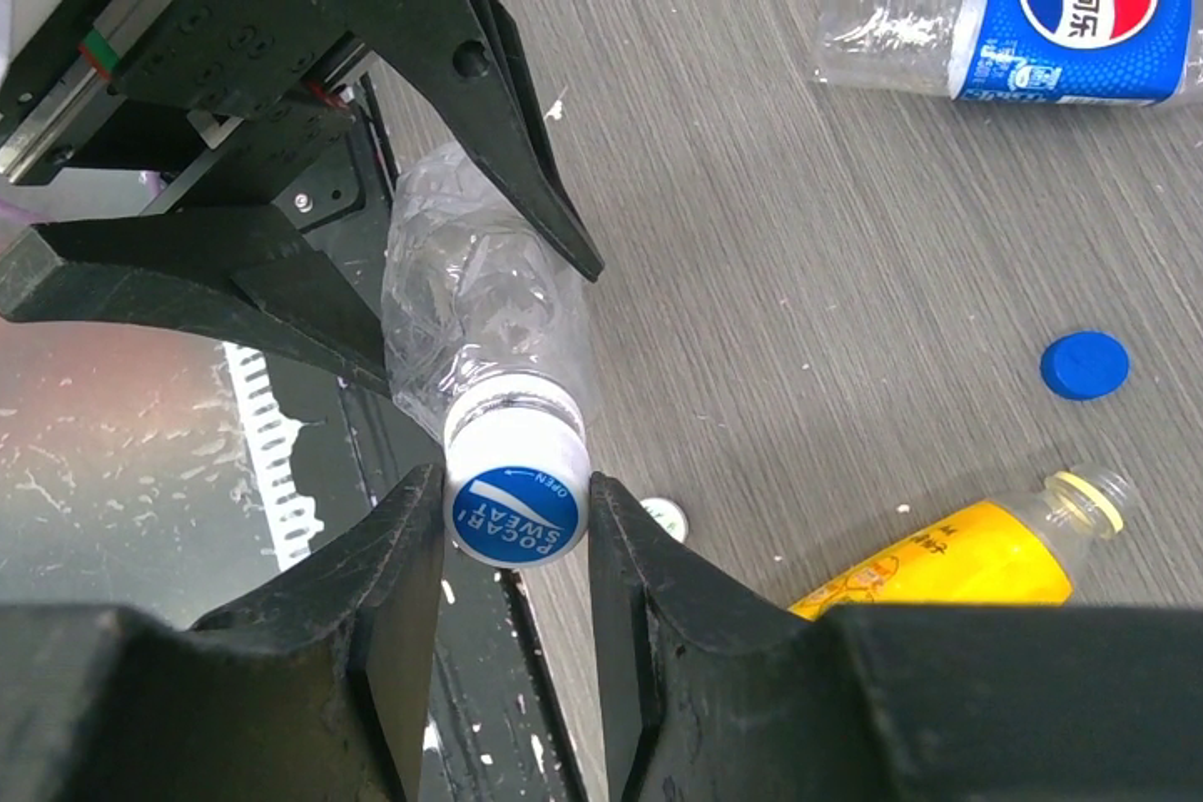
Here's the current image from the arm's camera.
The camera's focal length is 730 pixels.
Which direction would be a mistaken instruction for sliding from the white cap at pixel (518, 460) over to the blue cap at pixel (1085, 360) in this image, right or left? Answer in JSON.
Answer: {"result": "left"}
If a function returns true when its first argument is nearer the camera, does `check(the squarish bottle at pixel (483, 291), the yellow bottle at pixel (1001, 555))` return true? Answer in JSON.
Answer: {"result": "yes"}
Would the blue cap at pixel (1085, 360) get closer to the centre if the camera's view shifted right? Answer in JSON.
Answer: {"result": "yes"}
If objects were handed over in order from the top of the image to the bottom, which of the white cap at pixel (518, 460) or the squarish bottle at pixel (483, 291) would be handed over first? Answer in JSON.
Answer: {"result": "the squarish bottle"}
Suppose something hits the yellow bottle at pixel (1001, 555) on the side next to the squarish bottle at pixel (483, 291). Does the yellow bottle at pixel (1001, 555) move left or right in the image? Answer in JSON.
Answer: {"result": "right"}
Counting pixel columns from the left edge, does the white cap at pixel (518, 460) sit in a lower-numbered column than the yellow bottle at pixel (1001, 555)? Answer in JSON.
Answer: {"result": "yes"}
